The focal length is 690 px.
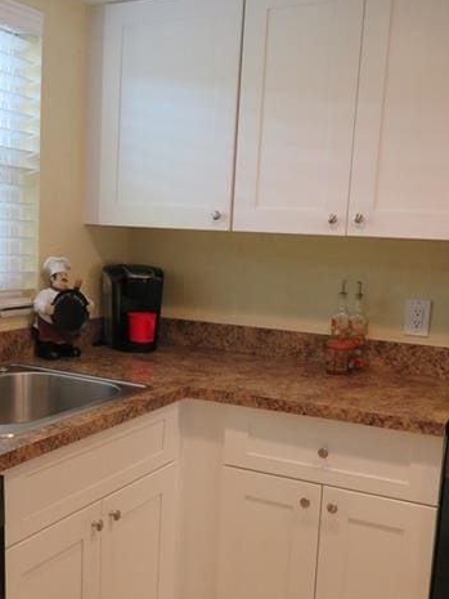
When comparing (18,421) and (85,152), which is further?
(85,152)

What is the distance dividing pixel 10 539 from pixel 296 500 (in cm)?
85

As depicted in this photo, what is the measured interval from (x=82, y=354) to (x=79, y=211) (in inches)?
20.6

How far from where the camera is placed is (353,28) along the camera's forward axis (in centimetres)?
207

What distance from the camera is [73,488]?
5.23ft

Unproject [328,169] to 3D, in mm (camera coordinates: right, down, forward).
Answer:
(310, -388, 2128)

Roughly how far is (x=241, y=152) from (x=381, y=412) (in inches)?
37.0

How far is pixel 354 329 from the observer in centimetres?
228

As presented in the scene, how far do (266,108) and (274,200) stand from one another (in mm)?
281

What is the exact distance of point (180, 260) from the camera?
2684 millimetres

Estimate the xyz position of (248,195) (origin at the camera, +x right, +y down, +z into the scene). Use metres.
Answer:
(0.08, -0.33, 2.23)

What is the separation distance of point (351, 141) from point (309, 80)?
0.23 meters

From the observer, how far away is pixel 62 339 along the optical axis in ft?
7.46

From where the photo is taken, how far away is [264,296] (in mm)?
2541

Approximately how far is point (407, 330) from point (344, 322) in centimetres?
22

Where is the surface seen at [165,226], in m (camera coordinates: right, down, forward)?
(-0.20, -0.25, 2.36)

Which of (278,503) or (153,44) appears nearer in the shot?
(278,503)

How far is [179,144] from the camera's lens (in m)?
2.32

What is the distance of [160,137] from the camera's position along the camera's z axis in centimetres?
235

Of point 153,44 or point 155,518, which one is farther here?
point 153,44

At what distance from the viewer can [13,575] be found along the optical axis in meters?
1.41
